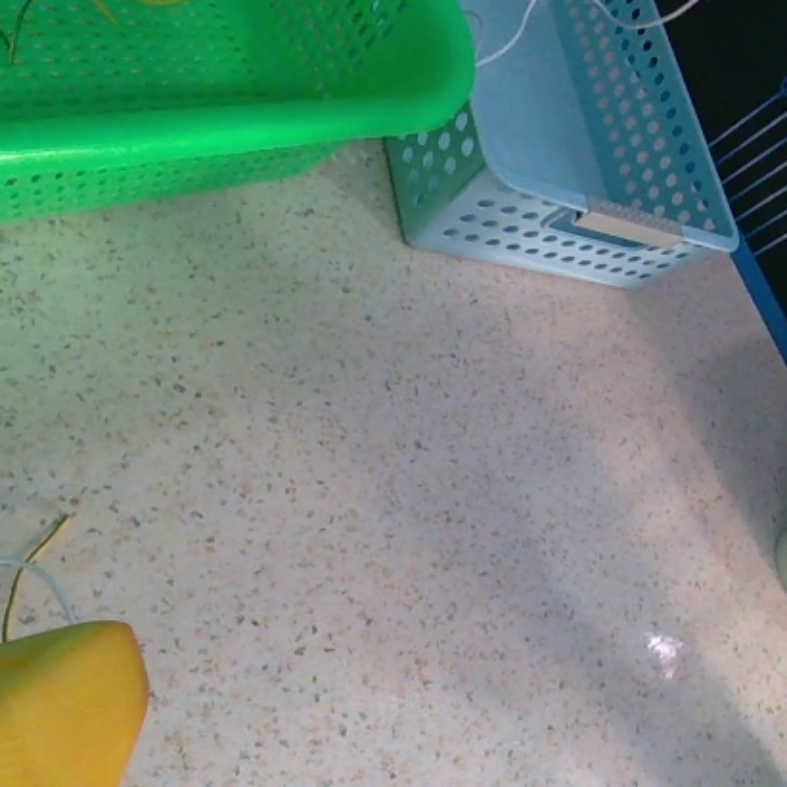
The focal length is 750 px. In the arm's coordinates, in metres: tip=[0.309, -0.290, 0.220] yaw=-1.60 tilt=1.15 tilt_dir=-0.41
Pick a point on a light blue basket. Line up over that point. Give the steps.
Light blue basket: pixel (539, 223)
Spot straight below the gripper: (97, 763)
Error right in the picture: about 0.136 m
Error up in the picture: about 0.264 m
Picture right, in the arm's axes = (cos(yaw), sin(yaw)) = (cos(-1.60), sin(-1.60)) = (-0.029, -1.000)
Picture up, in the arm's axes = (-sin(yaw), cos(yaw)) = (1.000, -0.029)
Move = error right * picture right + error up * picture up = 0.136 * (-0.029, -1.000) + 0.264 * (1.000, -0.029) = (0.260, -0.144) m
Target = tip + move = (0.309, -0.290) + (0.260, -0.144) = (0.569, -0.434) m
Length of the move = sqrt(0.260^2 + (-0.144)^2) = 0.297 m
Lined up before moving (within 0.02 m)? 0.297 >= 0.02, so no
